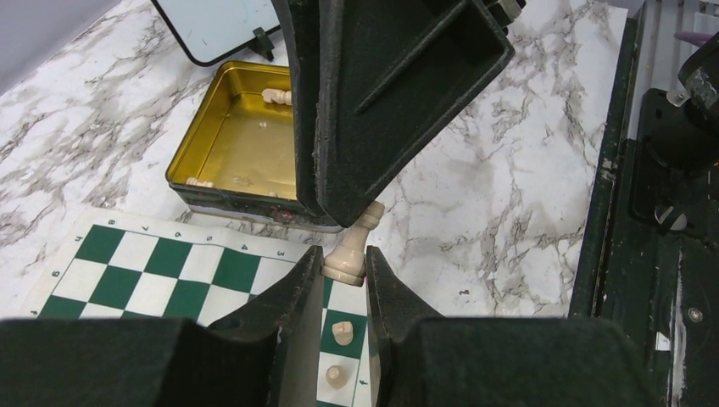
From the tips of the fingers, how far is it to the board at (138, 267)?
29.4 cm.
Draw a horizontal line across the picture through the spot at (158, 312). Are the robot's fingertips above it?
Yes.
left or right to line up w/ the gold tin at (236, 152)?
Left.
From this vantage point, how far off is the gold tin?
41.5 cm.
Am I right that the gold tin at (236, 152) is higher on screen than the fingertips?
Yes.
